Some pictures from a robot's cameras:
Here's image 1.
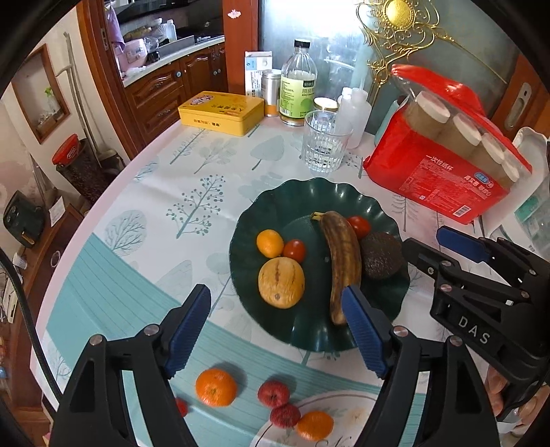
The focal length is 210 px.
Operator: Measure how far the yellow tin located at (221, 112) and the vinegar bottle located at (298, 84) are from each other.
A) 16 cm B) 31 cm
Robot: A
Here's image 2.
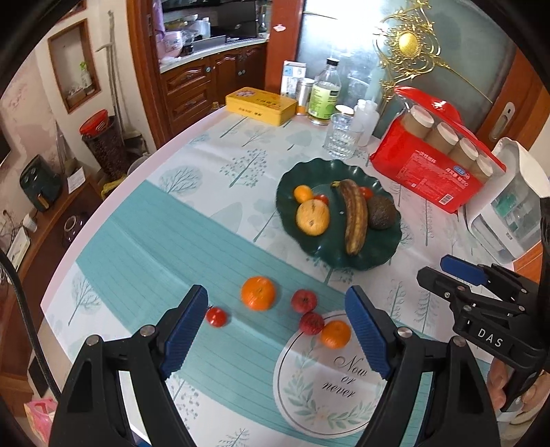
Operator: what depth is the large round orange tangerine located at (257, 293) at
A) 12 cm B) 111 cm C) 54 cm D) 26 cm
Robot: D
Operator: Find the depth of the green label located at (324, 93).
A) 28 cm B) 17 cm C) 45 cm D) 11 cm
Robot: C
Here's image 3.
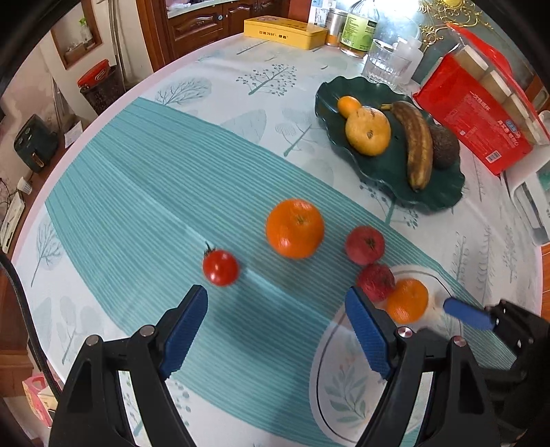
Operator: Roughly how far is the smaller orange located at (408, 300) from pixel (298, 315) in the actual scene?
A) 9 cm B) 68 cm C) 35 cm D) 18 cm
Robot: A
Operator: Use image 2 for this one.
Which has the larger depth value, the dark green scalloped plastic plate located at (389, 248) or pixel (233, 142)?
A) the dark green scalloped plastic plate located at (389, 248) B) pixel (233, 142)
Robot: B
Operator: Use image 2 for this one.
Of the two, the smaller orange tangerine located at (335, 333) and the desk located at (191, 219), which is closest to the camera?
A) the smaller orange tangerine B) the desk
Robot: A
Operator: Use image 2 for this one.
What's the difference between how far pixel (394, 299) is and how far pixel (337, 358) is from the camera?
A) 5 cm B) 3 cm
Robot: A
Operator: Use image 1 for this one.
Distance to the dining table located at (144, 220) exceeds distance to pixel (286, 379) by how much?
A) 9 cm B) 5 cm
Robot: A
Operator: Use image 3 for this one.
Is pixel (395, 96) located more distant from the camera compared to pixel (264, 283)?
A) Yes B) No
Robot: A
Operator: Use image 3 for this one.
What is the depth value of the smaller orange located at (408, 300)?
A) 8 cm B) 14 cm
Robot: B
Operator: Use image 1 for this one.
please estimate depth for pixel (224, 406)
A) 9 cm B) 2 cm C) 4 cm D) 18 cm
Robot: D
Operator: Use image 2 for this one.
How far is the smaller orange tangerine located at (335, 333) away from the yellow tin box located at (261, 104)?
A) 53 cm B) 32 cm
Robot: A
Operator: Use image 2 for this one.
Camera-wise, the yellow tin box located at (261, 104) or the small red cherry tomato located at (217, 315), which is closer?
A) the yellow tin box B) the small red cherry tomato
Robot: B
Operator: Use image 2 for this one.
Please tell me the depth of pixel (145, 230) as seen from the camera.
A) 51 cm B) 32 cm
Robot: B
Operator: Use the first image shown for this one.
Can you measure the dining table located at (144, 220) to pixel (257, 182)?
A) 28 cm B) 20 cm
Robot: B
